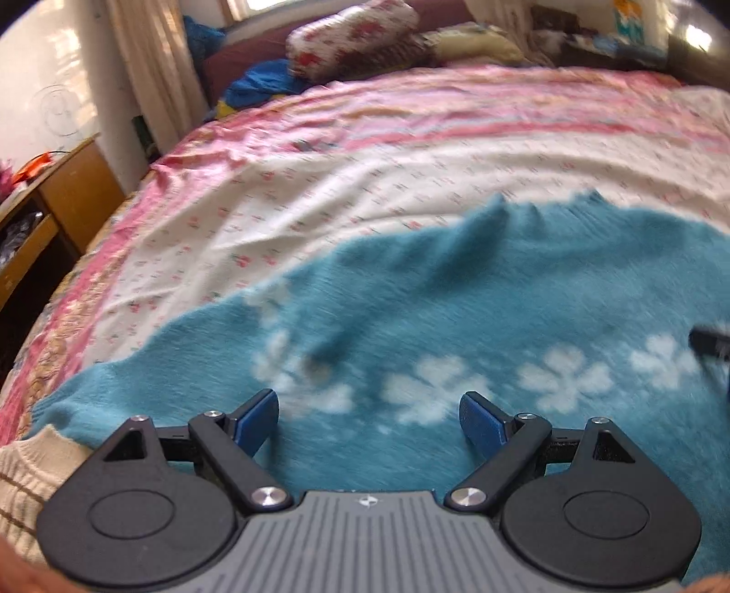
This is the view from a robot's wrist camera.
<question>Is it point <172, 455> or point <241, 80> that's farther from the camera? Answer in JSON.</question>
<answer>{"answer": "point <241, 80>"}</answer>
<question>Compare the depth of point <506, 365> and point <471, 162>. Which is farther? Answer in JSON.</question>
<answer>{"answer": "point <471, 162>"}</answer>
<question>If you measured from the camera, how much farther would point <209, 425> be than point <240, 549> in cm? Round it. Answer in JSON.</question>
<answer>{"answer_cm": 4}</answer>
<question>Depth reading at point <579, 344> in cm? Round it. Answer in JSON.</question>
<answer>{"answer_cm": 17}</answer>
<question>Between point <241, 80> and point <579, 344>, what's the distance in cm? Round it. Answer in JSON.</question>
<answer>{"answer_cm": 186}</answer>
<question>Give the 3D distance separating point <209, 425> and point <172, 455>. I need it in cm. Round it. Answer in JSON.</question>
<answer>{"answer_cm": 2}</answer>
